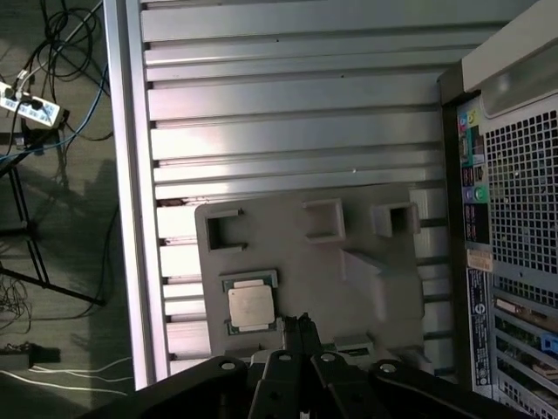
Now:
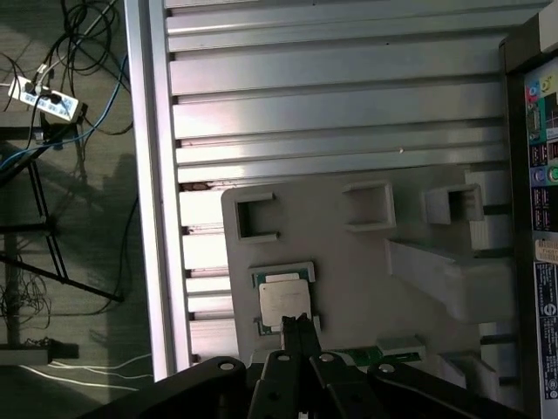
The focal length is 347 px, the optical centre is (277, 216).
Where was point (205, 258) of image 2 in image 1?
[181, 266]
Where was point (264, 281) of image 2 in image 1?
[233, 287]
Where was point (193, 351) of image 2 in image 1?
[170, 351]
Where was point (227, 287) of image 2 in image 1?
[201, 292]
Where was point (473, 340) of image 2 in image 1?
[418, 336]
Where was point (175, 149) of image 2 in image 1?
[153, 169]
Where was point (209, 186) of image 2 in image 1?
[184, 201]
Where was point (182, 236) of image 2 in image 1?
[159, 247]
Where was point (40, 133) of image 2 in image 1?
[21, 139]
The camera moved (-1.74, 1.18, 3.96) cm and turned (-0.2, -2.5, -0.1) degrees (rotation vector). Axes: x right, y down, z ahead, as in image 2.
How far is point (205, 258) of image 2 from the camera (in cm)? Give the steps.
Same point in image 1: (181, 266)
Lens distortion: small
With the camera's turn undone = (181, 266) rotated by (0.2, 2.5, 0.1) degrees = (197, 264)
Disparity in x = 197 − 205 = -8 px, too small to triangulate
Estimated depth ≈ 31.8 cm
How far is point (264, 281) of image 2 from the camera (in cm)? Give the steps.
Same point in image 1: (233, 287)
Lens distortion: small
With the camera's turn undone = (233, 287) rotated by (0.2, 2.5, 0.1) degrees = (248, 285)
Disparity in x = 248 − 264 = -16 px
Pixels from centre = 248 − 277 = -29 px
Depth = (focal length × move right − pixels from centre × move ahead) / disparity = (347 × (-1.74) − (-29) × 3.96) / (-16) = (-603.78 − (-114.84)) / (-16) = -488.94 / (-16) = 30.6 cm
